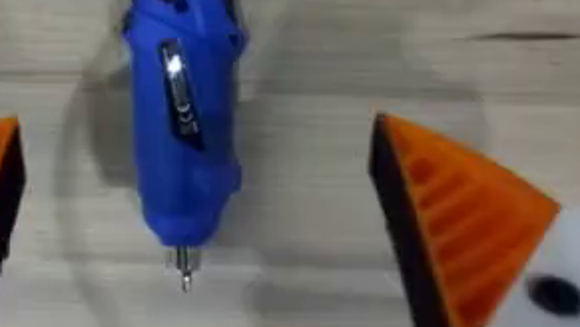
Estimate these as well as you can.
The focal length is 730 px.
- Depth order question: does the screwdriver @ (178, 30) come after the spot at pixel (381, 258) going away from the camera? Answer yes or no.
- no
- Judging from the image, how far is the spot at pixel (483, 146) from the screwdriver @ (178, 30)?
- 16.7 centimetres
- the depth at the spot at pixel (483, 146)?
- 38.1 centimetres
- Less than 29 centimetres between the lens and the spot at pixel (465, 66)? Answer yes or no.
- no
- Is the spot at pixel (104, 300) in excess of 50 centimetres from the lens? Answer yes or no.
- no
